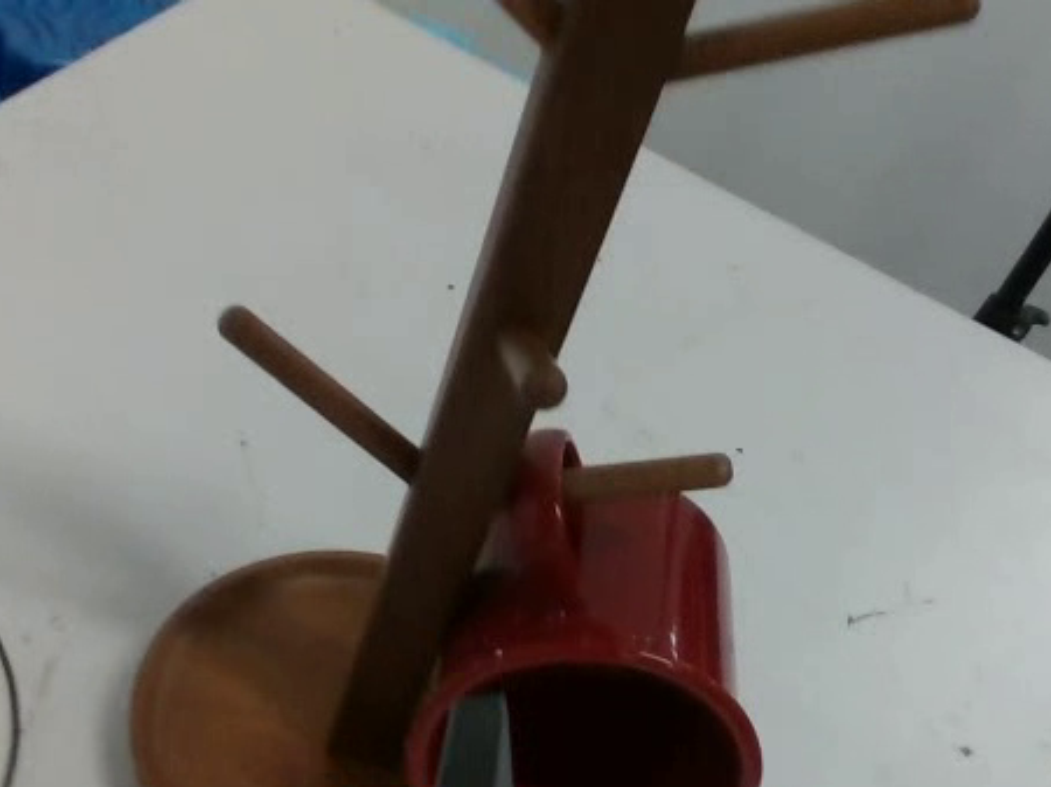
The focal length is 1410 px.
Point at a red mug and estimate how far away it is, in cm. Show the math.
Location: (594, 620)
Edges: (464, 616), (754, 733)
Span in the image = √((754 - 464)² + (733 - 616)²) = 313 px
True span ≈ 8.6 cm
Depth = focal length × true span / span in the image = 1410 × 8.6 / 313 = 38.7 cm
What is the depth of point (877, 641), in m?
0.606
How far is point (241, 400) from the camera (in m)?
0.573
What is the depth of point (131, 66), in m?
0.695
